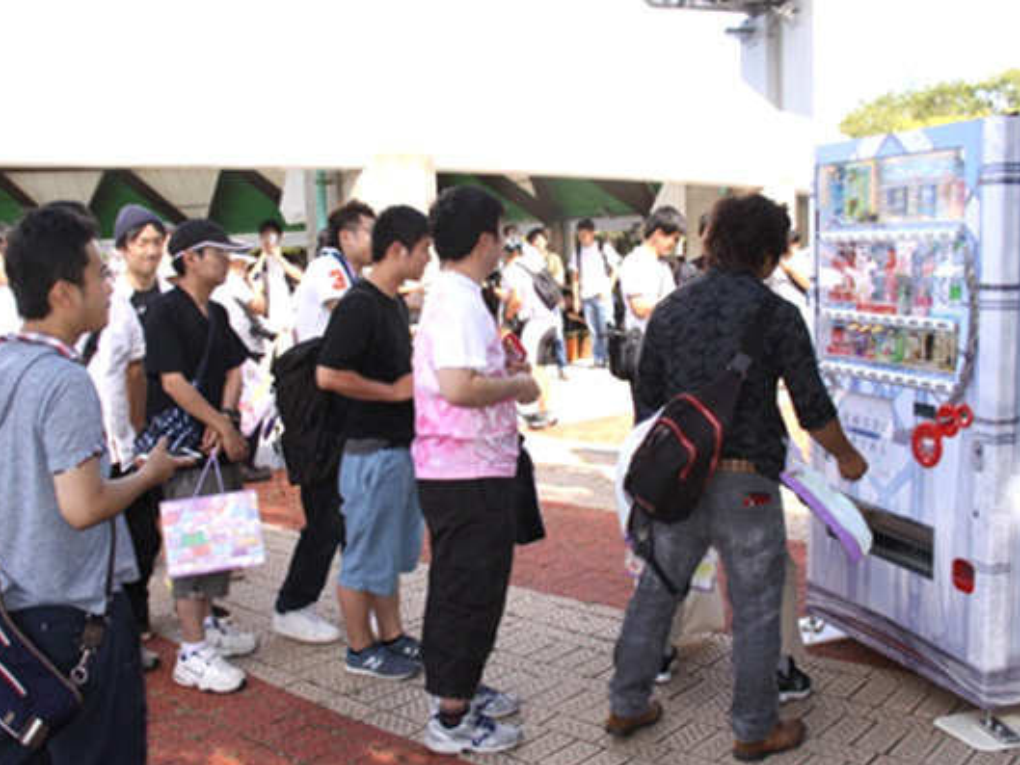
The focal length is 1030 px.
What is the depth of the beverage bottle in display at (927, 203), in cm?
352.5
